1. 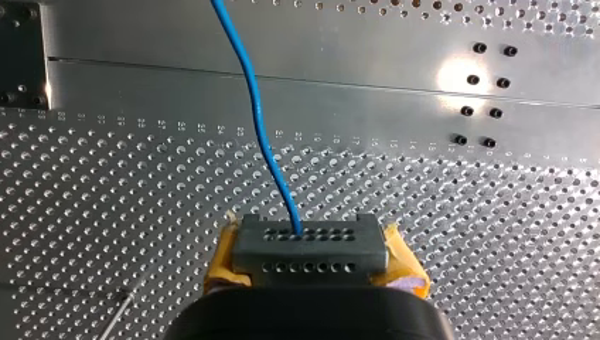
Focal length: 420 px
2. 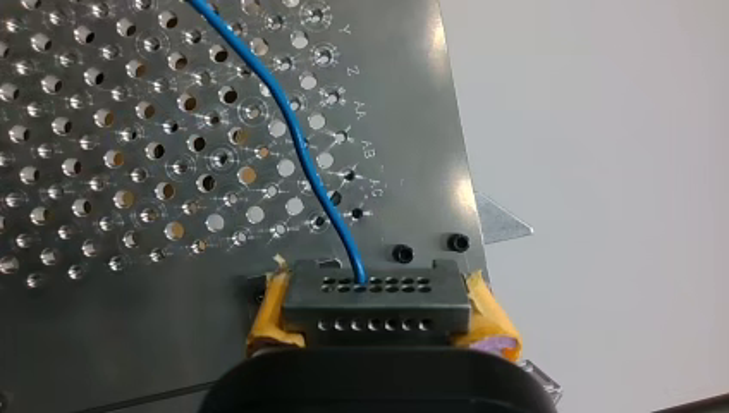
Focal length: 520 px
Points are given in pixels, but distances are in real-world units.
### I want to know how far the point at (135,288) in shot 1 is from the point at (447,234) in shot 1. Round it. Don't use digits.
Thirty-six centimetres

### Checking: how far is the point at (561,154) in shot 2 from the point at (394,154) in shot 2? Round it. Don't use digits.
Ten centimetres

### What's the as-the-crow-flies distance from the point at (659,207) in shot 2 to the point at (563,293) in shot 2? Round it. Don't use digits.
Seven centimetres

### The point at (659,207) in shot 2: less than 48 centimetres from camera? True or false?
True

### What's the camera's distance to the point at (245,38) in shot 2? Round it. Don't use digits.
Twenty-five centimetres

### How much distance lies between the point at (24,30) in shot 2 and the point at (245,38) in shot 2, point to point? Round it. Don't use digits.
Ten centimetres

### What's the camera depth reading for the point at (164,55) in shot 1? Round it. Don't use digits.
Forty-one centimetres

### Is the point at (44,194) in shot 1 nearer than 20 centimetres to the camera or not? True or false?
False

